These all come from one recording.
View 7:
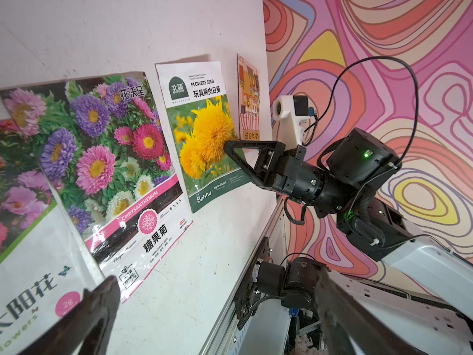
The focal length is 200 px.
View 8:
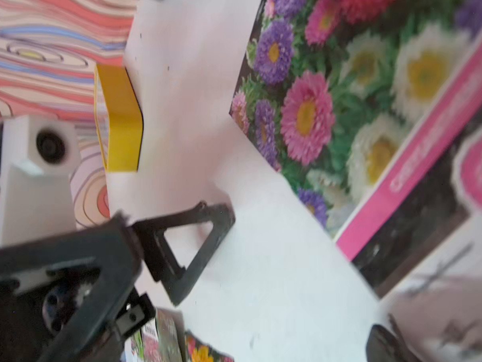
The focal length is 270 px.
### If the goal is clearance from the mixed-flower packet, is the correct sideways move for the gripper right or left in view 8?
Left.

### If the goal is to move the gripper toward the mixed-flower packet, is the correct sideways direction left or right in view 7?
Left.

